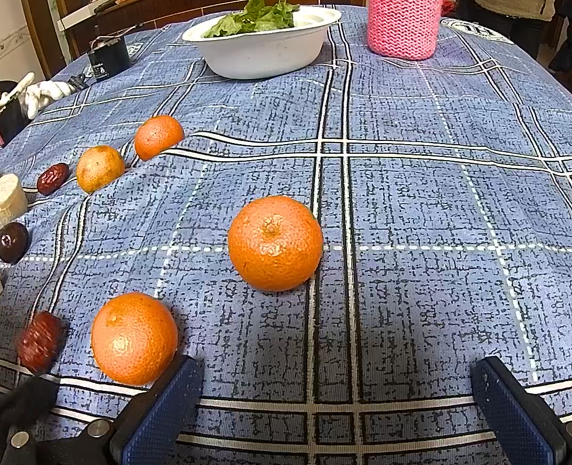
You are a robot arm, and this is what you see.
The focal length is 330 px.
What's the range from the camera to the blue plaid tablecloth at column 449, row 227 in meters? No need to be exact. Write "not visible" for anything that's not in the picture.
0.14
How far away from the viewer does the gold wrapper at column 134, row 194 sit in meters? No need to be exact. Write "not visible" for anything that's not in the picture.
not visible
